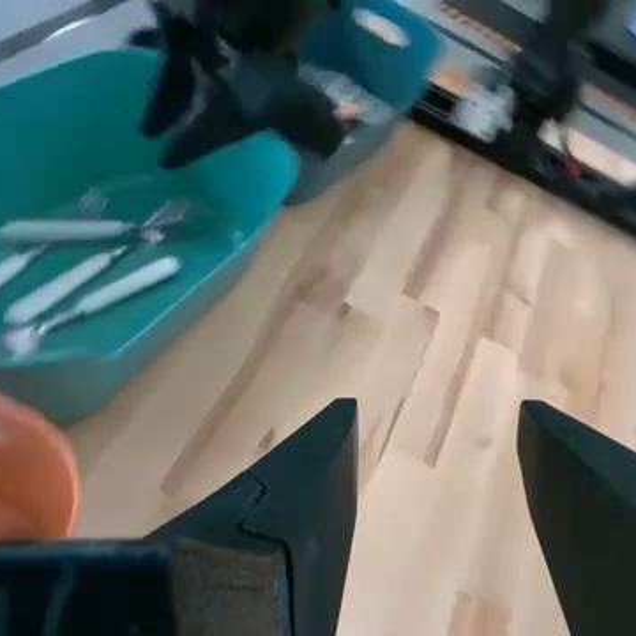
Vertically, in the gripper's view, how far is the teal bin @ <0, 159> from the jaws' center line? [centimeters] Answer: Up by 2.7 cm
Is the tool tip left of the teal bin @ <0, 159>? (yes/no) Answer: No
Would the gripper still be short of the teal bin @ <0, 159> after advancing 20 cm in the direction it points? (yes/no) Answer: Yes
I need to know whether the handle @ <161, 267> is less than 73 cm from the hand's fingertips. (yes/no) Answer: Yes
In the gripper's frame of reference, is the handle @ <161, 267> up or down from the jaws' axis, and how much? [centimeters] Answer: Down by 6.3 cm
